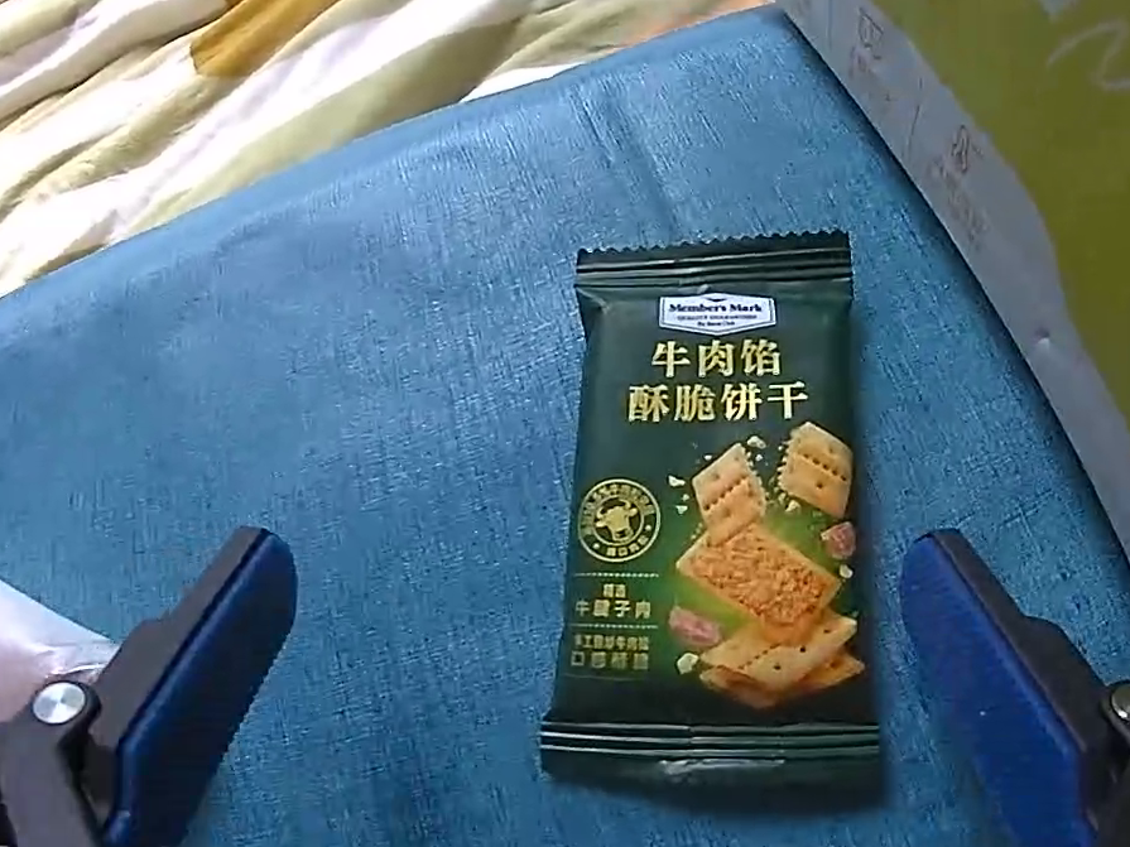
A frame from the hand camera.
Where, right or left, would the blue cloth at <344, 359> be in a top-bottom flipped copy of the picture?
Left.

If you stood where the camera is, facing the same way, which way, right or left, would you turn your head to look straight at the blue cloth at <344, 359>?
Left.

